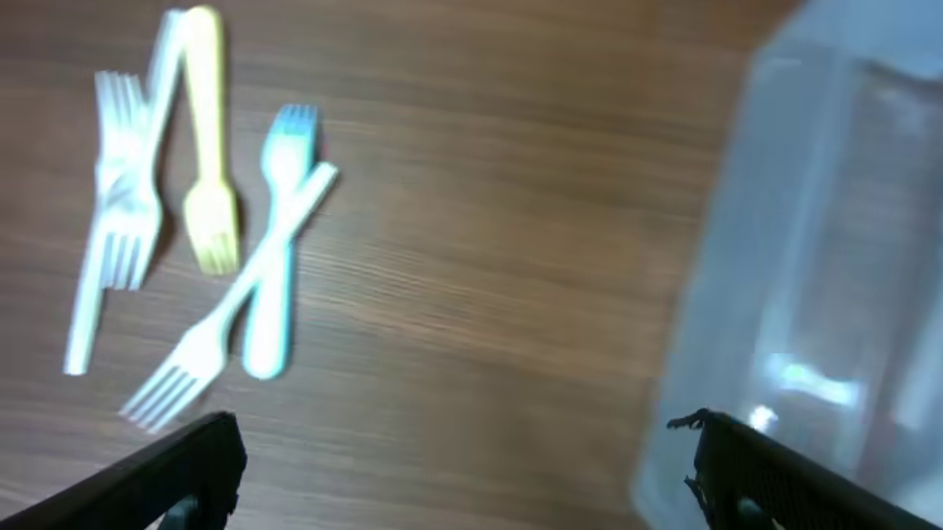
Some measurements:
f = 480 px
- Tell me the along-axis distance from the gripper's tips to the container at pixel (825, 252). (in mm)
- approximately 186mm
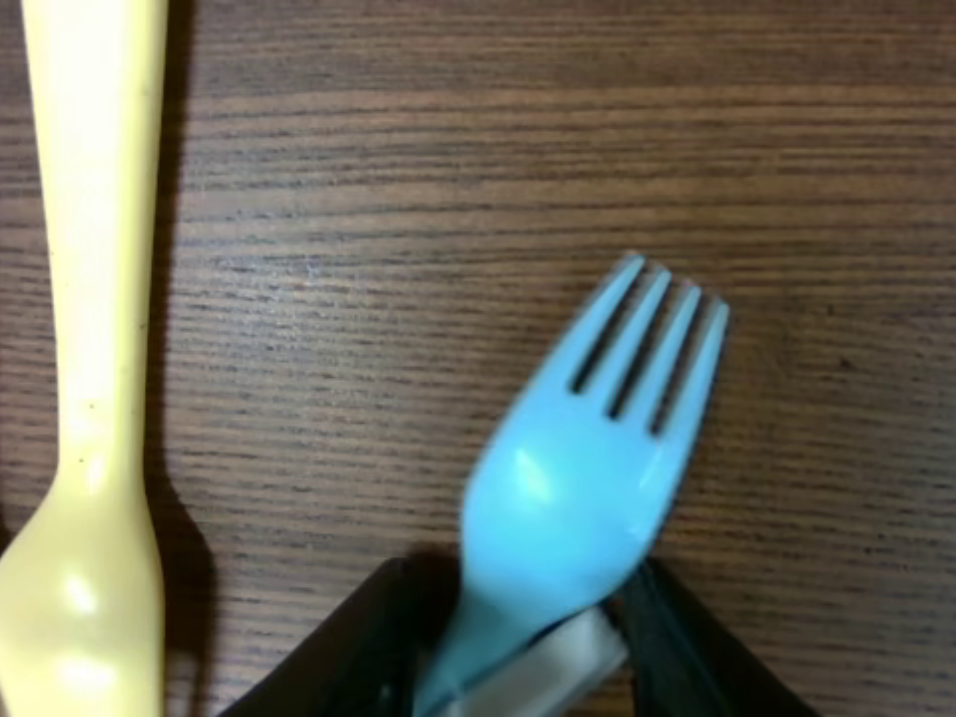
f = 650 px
- Tell me the along-axis distance from the gripper's tips to the yellow utensil at pixel (92, 299). (in mm)
- approximately 20mm
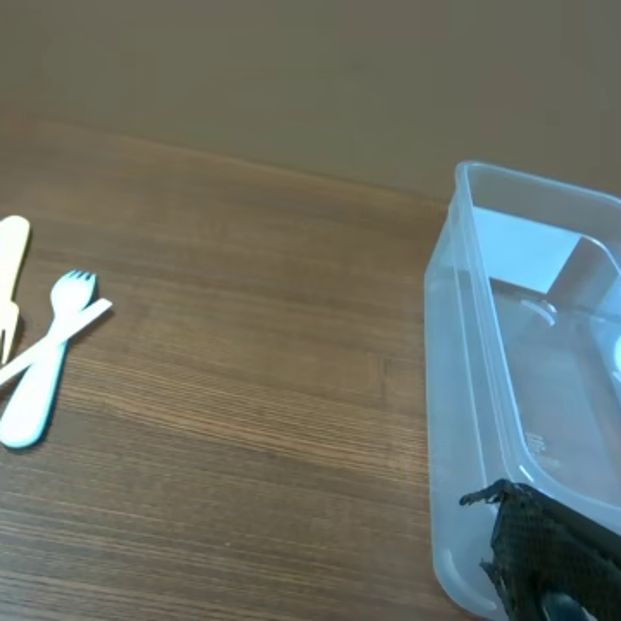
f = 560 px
- Tell me the along-axis distance from the gripper's tips to the container at pixel (489, 345). (in mm)
- approximately 146mm
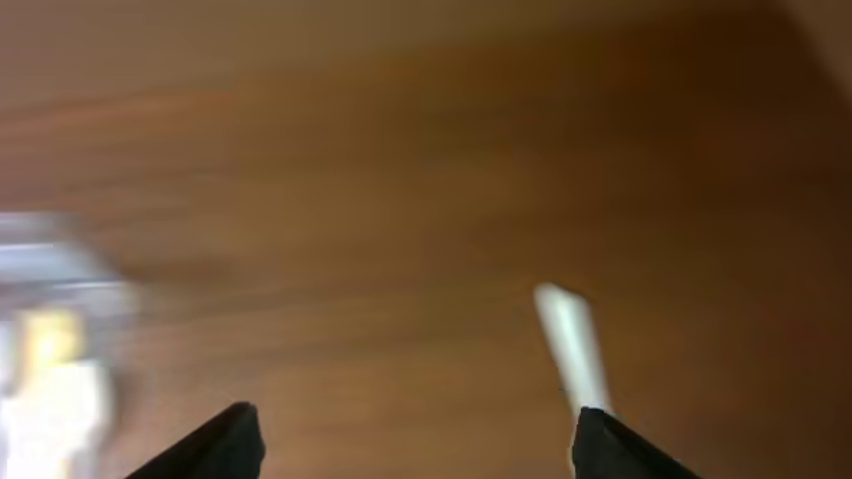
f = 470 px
- Tell me the along-axis distance from the gripper's tips to the spoon at pixel (571, 344). (in mm)
- approximately 220mm
